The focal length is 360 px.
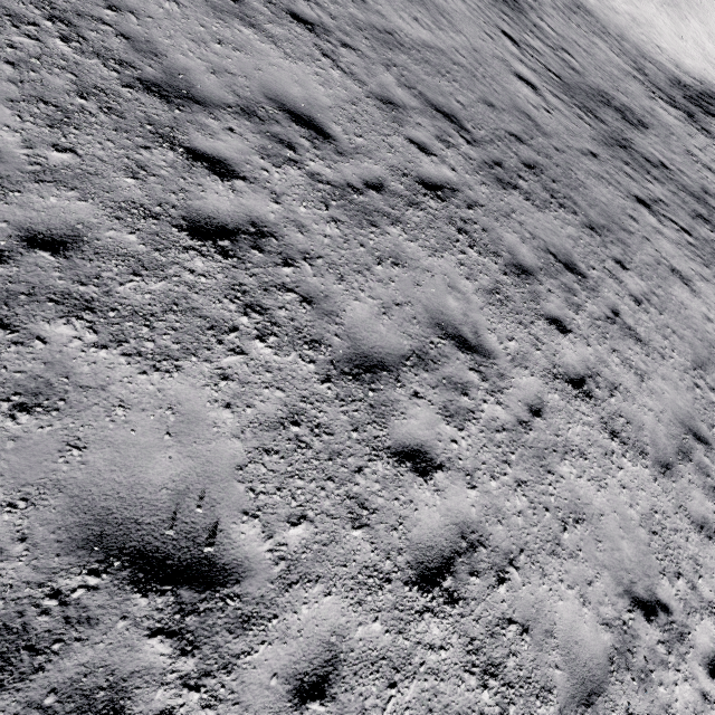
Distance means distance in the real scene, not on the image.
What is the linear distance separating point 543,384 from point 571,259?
3736 millimetres

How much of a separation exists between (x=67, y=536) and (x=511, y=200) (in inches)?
334

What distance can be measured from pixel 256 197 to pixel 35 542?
12.5 feet

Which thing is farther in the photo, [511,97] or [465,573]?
[511,97]

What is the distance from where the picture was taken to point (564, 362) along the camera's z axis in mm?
5898

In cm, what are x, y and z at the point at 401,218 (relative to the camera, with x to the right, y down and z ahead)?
(68, -213, 548)

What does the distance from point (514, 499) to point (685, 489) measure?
420cm

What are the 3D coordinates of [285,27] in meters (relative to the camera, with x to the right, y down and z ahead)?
(-1.28, -5.85, 6.34)

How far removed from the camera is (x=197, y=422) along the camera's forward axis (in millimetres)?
2973

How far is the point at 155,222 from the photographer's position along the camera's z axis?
11.7 feet

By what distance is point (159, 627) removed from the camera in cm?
238

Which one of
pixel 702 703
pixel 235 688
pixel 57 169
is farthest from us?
pixel 702 703

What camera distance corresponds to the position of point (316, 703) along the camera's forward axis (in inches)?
103

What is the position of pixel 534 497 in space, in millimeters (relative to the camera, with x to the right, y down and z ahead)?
(2198, 1740, 4438)

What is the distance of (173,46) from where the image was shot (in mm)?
4797

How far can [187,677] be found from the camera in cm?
235

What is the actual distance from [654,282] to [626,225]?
2.00 metres

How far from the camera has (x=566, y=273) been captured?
724cm

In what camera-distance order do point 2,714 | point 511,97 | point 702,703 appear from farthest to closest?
point 511,97, point 702,703, point 2,714

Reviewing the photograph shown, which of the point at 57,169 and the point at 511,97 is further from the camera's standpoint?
the point at 511,97

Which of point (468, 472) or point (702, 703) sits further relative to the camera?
point (702, 703)

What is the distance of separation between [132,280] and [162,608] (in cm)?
261

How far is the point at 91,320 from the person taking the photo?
9.60 feet
